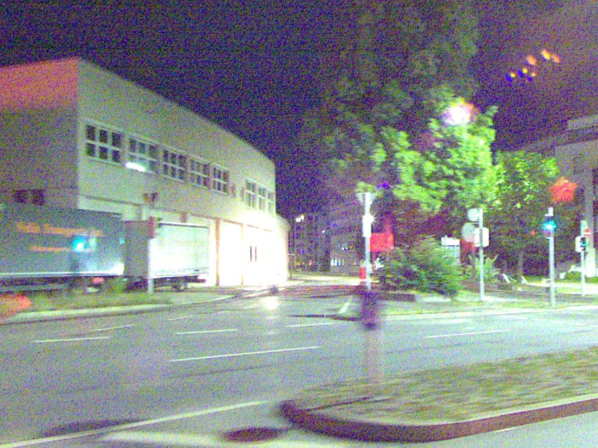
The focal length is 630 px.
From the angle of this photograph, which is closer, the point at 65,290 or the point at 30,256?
the point at 65,290

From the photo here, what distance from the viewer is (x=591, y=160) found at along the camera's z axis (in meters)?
74.9

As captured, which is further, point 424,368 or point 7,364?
point 7,364

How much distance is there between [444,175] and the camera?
87.8 feet

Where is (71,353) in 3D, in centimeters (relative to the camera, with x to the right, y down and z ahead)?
(-353, 193, 951)

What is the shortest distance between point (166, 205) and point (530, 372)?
115 ft

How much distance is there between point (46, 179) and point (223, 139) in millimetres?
18813

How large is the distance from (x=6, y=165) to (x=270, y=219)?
33.1m

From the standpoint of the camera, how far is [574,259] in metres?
80.8

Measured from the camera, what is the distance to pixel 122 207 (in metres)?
35.8

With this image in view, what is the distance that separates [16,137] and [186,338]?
1011 inches

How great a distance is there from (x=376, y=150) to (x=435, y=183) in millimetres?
2892

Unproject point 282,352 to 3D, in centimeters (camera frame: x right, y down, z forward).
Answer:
(-27, 196, 980)

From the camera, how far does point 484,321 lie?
16.3m

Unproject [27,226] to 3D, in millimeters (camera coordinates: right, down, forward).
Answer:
(-10898, 82, 24879)

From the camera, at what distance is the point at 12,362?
28.2 ft

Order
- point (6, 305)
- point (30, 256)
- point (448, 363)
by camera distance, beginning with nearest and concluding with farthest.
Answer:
point (448, 363) < point (6, 305) < point (30, 256)

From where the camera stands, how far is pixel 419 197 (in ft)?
85.7

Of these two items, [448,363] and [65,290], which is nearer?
[448,363]

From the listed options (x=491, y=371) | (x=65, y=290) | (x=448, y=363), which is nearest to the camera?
(x=491, y=371)

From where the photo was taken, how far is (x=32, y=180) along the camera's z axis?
106ft

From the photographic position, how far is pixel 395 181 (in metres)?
26.5

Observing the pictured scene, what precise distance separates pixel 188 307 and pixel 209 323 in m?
5.73
